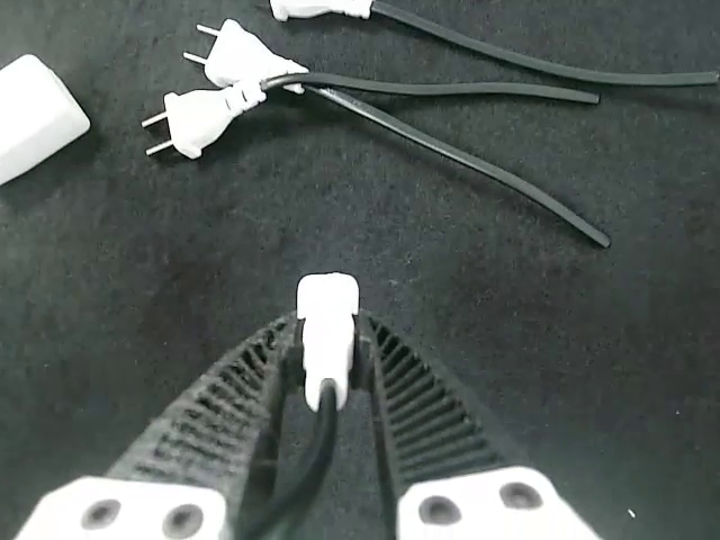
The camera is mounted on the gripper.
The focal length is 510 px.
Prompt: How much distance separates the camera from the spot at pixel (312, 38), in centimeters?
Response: approximately 20.9 centimeters

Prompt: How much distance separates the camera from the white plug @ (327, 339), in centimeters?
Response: approximately 12.2 centimeters

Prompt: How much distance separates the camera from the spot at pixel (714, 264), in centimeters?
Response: approximately 18.3 centimeters

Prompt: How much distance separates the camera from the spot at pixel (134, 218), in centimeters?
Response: approximately 20.4 centimeters

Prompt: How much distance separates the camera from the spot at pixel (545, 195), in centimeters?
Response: approximately 18.7 centimeters

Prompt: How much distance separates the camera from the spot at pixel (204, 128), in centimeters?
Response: approximately 19.1 centimeters

